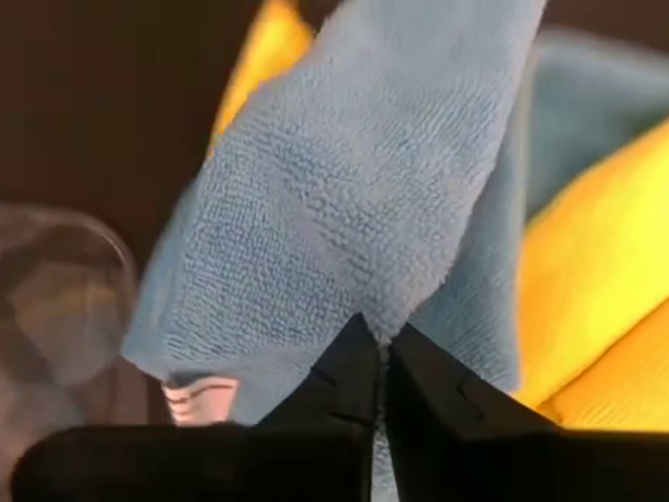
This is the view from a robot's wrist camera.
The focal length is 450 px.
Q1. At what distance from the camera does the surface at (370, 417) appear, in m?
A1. approximately 0.062m

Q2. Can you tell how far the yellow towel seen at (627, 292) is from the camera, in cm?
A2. approximately 17.0cm

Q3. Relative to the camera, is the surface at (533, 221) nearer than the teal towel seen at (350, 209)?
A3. no

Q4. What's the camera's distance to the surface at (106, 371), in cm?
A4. approximately 20.6cm

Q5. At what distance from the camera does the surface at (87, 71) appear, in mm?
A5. approximately 166mm

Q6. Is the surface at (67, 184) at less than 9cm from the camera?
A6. no

